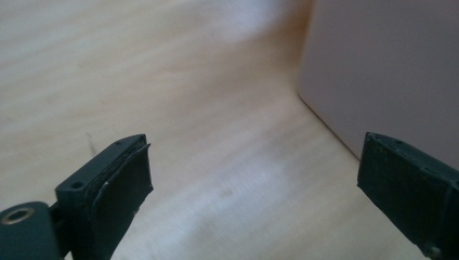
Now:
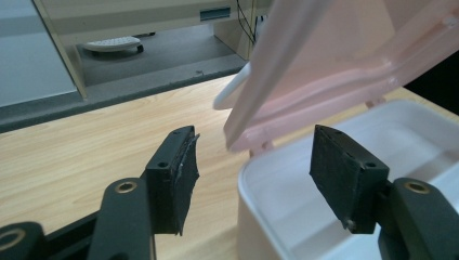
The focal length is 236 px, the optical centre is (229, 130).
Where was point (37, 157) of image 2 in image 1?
[16, 24]
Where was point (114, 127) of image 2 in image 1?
out of view
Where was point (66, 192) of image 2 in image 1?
[65, 58]
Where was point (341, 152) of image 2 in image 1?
on the gripper
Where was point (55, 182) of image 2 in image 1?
[48, 49]
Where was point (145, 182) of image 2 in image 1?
on the gripper
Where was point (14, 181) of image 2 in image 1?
out of view
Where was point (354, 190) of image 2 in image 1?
on the gripper
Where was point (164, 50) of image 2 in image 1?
out of view
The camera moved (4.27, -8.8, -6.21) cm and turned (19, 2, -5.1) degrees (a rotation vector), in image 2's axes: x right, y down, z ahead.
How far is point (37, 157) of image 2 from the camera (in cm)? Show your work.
In image 1: (16, 24)
Lens distortion: small
Corrected for the turn = (16, 24) rotated by (-19, -2, 5.1) degrees = (29, 90)
Parallax in y = 90 - 157 = -67 px
Pixels from centre = 90 - 130 = -40 px
Depth = (focal length · move down - pixels from centre · move ahead) / parallax = (236 · (-8.8) - (-40) · (-6.21)) / (-67) = (-2076.8 - 248.4) / (-67) = -2325.2 / (-67) = 34.7 cm
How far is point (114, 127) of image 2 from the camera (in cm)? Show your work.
In image 1: out of view, so can't triangulate
Depth ≈ 39.2 cm
